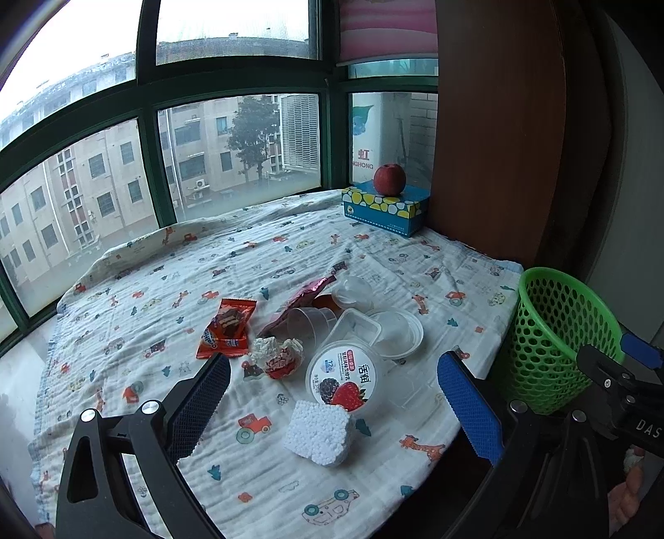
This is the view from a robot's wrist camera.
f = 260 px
Prompt: Which one is closer up, the patterned cloth seen at (165,290) or the red foil wrapper seen at (305,297)?
Response: The closer one is the red foil wrapper.

Prompt: Does the white foam block seen at (320,432) lie beyond 0.1 m of the camera? (yes/no)
Response: Yes

Prompt: Determine whether the crumpled wrapper seen at (276,353) or the blue tissue box seen at (384,210) is closer to the camera.
Response: The crumpled wrapper, I think.

Prompt: Depth to the yogurt tub seen at (345,374), please. Report lengths in meters. No need to be exact.
Response: Maybe 0.26 m.

Prompt: Could you check which is nearer to the camera, the red apple seen at (389,179) or the orange snack packet seen at (228,326)?
Response: Closer: the orange snack packet

